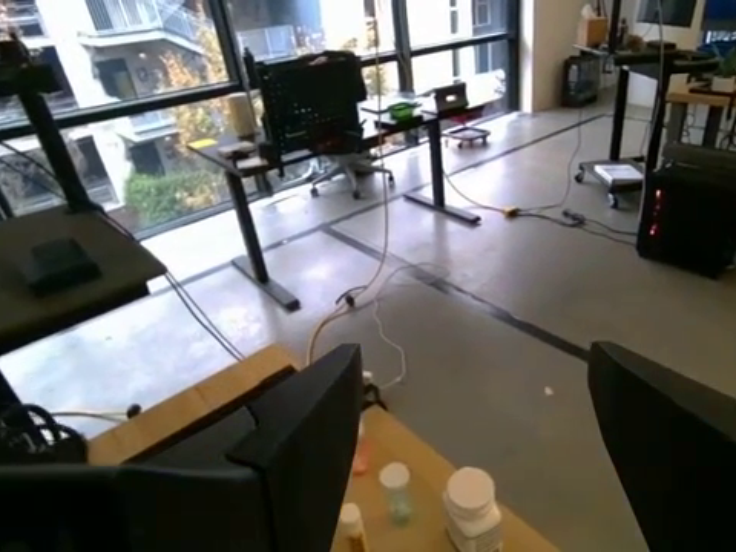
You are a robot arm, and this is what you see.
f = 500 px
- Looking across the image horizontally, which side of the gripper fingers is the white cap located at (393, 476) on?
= left
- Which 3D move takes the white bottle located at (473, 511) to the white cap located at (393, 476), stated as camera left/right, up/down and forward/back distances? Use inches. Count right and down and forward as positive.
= [-2.7, -0.3, 2.1]
